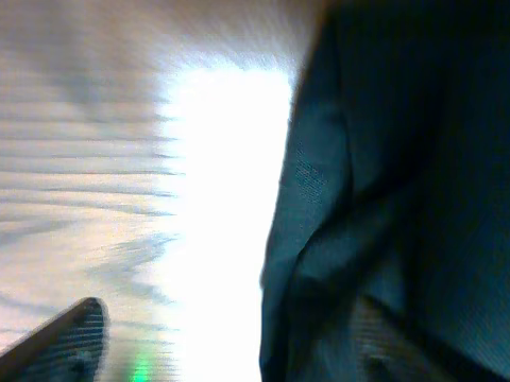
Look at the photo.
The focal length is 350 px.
<question>Does the black garment at (417,223) lie closer than 4 centimeters to the tips of the claw? Answer yes or no.</question>
<answer>No.</answer>
